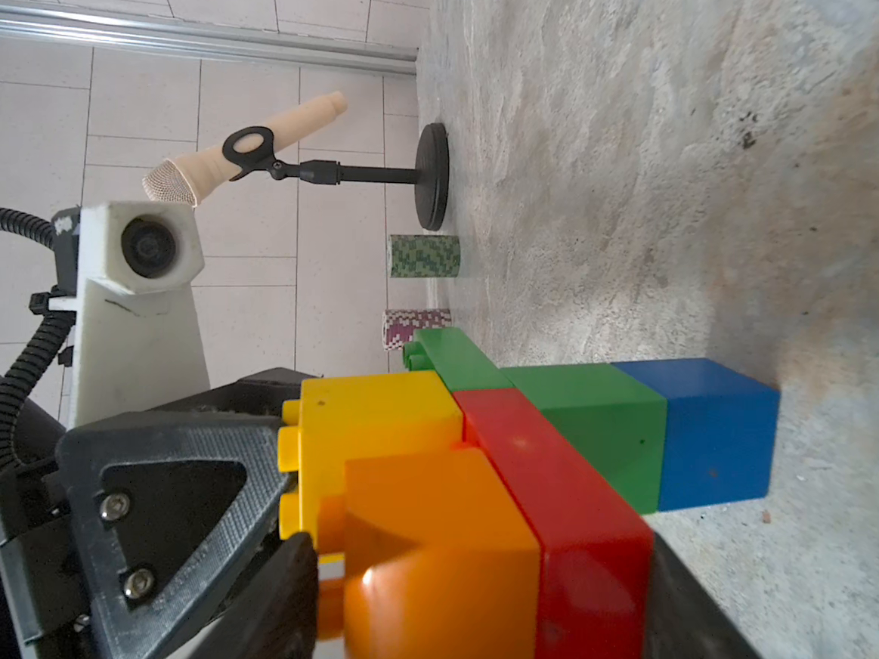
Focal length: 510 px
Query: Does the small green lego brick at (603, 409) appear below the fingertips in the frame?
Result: nope
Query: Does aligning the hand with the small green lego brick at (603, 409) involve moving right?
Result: yep
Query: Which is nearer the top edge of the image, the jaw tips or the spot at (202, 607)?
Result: the jaw tips
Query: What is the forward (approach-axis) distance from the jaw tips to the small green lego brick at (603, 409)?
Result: 4.9 cm
